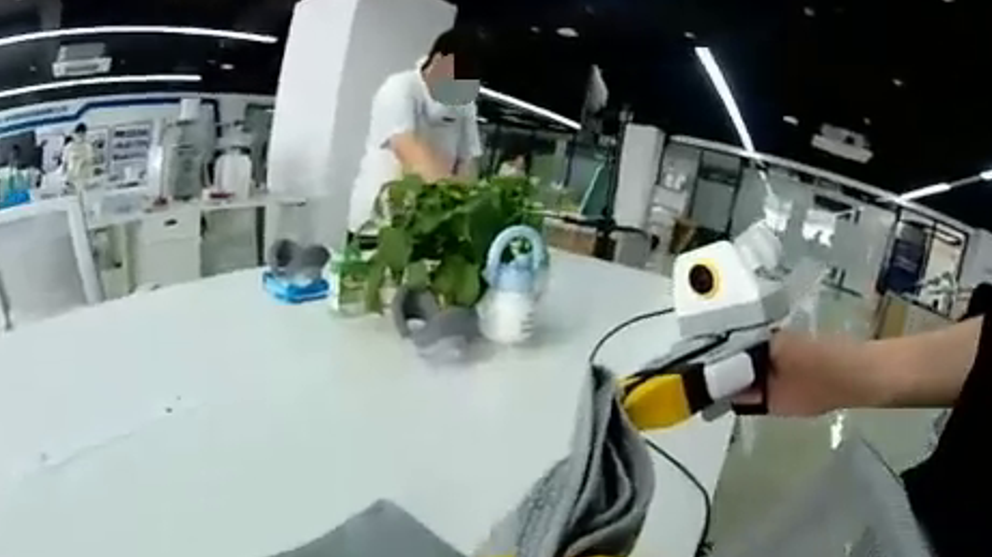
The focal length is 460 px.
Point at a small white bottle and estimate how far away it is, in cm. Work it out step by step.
Position in the image: (513, 278)
Edge pixels: (513, 343), (518, 227)
Size in pixels = √((518 - 513)² + (343 - 227)²) = 116 px
Physical size ≈ 20.5 cm
Depth = focal length · physical size / size in pixels = 460 · 20.5 / 116 = 81.3 cm
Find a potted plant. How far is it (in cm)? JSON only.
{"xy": [431, 246], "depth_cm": 75.6}
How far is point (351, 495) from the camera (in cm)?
39.1
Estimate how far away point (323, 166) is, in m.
2.837
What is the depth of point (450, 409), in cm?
58.2
